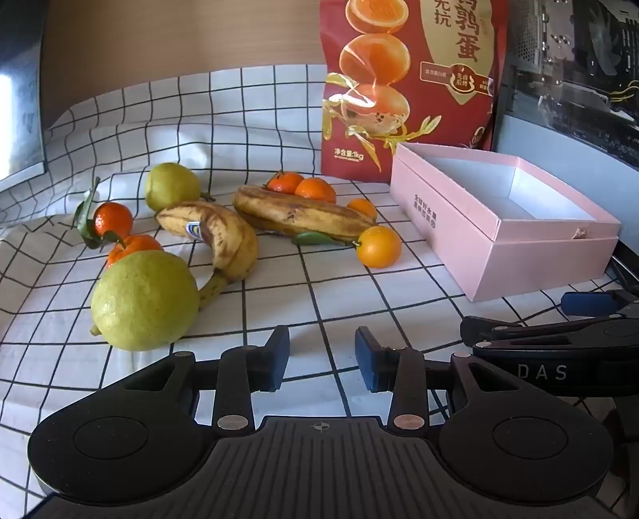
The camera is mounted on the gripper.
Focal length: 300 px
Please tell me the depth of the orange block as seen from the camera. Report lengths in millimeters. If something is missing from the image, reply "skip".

skip

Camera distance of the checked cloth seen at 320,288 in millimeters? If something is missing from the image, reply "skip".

211 mm

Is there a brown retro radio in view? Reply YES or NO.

NO

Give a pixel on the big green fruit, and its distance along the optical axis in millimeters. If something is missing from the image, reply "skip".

146,300, 130 mm

